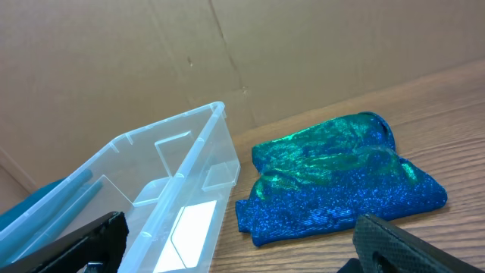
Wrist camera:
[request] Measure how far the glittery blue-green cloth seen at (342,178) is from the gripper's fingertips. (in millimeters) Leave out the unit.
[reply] 267
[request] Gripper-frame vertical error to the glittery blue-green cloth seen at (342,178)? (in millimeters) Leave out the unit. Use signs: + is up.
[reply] -115
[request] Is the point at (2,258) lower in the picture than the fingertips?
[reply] yes
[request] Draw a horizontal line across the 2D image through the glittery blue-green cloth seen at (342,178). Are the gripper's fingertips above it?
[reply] no
